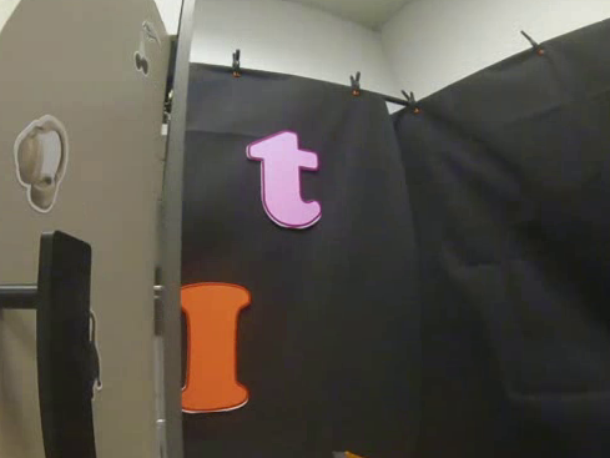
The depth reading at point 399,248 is 117 centimetres.
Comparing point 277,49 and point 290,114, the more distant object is point 277,49.
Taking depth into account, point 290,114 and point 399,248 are 56 centimetres apart.
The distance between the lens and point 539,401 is 76 centimetres.
